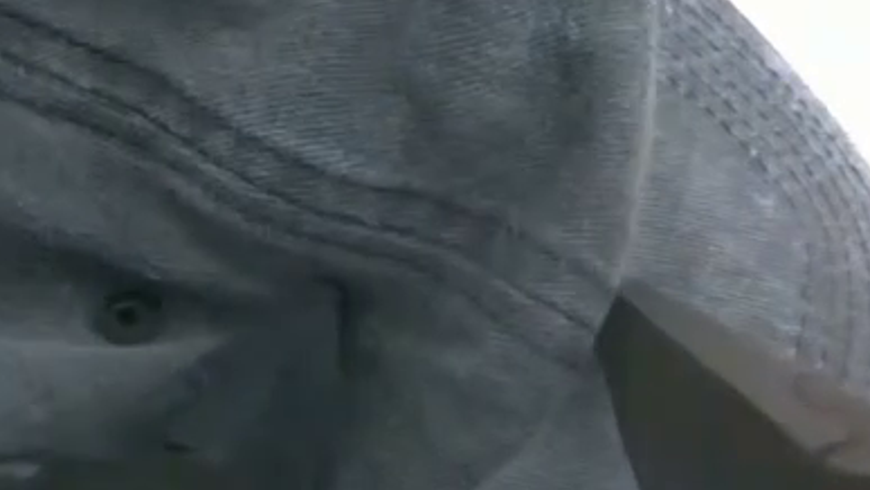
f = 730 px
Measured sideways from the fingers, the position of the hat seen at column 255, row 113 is 1.1 in to the left.
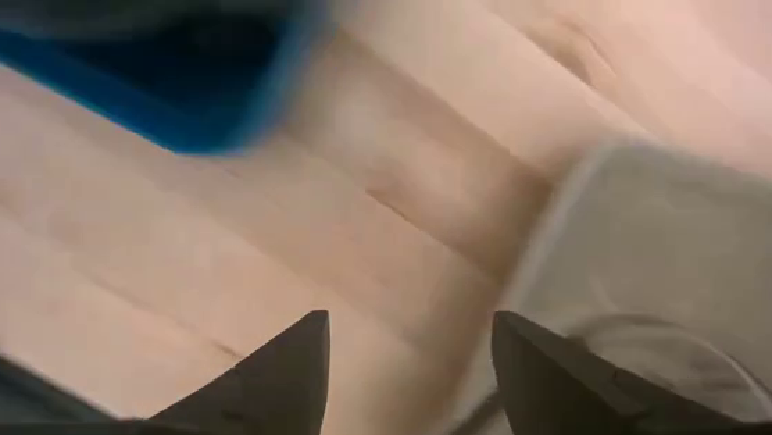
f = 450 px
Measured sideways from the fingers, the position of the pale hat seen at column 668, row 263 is 4.9 in to the right.
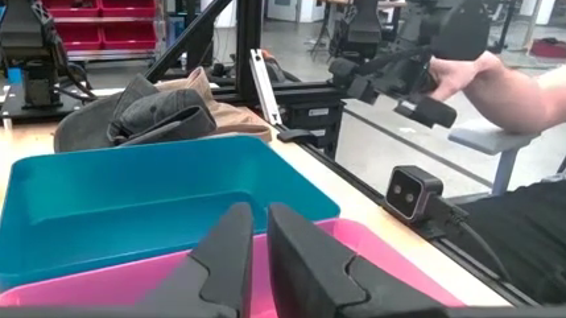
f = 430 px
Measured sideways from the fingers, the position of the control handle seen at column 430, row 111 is 8.5 in to the right.
